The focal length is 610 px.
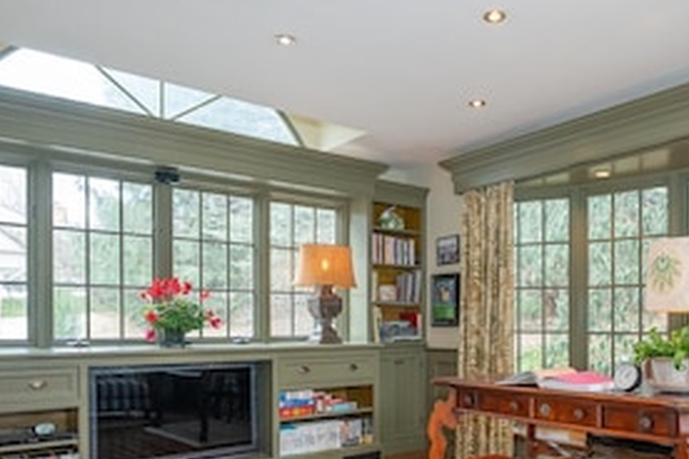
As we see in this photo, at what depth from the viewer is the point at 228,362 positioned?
4232mm

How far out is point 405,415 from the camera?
4.94 meters

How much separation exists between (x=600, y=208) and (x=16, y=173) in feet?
12.3

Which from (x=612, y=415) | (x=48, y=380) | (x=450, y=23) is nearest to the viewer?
(x=612, y=415)

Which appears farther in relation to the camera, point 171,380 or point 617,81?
point 171,380

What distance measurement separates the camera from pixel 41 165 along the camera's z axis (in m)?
4.27

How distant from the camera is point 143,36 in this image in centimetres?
332

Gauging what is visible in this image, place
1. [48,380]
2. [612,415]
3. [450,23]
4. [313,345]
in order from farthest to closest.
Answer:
[313,345]
[48,380]
[450,23]
[612,415]

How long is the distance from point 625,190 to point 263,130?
2771 mm

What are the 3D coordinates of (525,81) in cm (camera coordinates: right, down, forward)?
(105, -82, 353)

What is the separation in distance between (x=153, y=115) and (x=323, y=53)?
1643mm

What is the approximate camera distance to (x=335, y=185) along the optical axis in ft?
16.3

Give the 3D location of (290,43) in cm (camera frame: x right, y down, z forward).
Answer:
(-21, -87, 330)

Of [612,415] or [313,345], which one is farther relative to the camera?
[313,345]

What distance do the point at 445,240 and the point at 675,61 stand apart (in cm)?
243

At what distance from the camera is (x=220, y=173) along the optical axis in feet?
15.2

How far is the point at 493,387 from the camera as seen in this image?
275cm

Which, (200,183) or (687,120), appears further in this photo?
(200,183)

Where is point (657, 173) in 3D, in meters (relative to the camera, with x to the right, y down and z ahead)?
(2.10, -0.37, 3.89)

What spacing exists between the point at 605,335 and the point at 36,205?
3737 mm

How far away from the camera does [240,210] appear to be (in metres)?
4.87

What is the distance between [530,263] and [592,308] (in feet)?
2.13

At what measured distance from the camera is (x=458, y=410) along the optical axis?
3040mm
